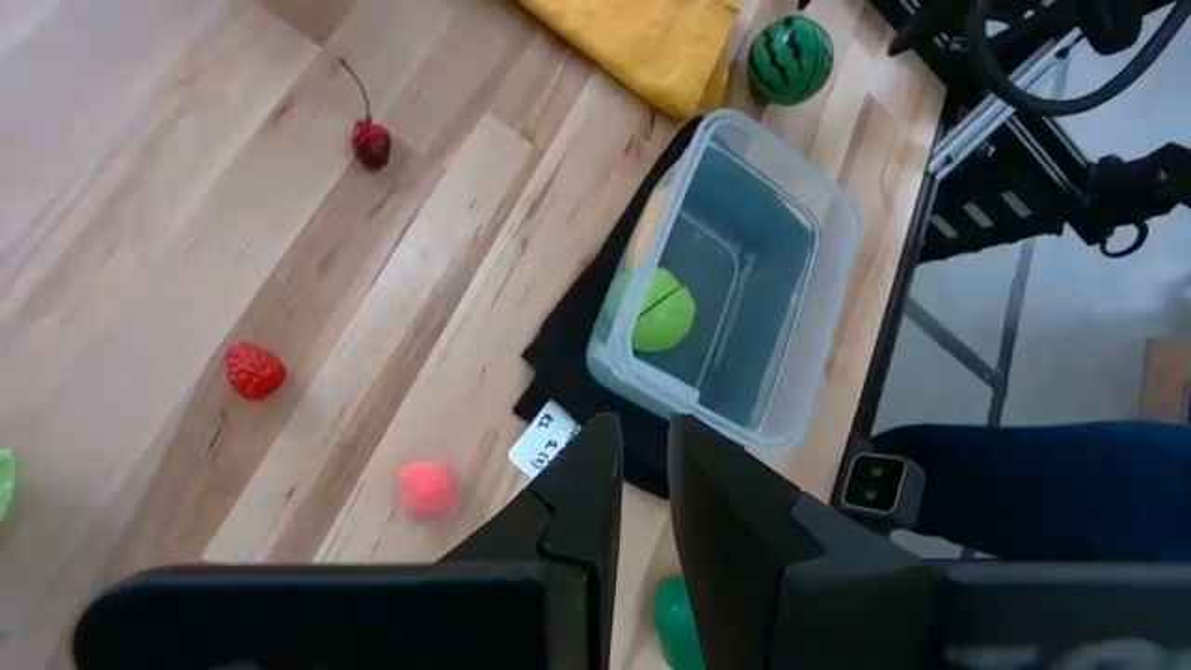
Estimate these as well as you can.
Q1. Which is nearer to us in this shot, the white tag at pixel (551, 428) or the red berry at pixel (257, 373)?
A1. The red berry.

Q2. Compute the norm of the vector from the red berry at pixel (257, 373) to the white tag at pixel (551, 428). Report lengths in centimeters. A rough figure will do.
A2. That's roughly 16 cm.

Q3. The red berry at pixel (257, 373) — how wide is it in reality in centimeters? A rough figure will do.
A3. The red berry at pixel (257, 373): about 3 cm.

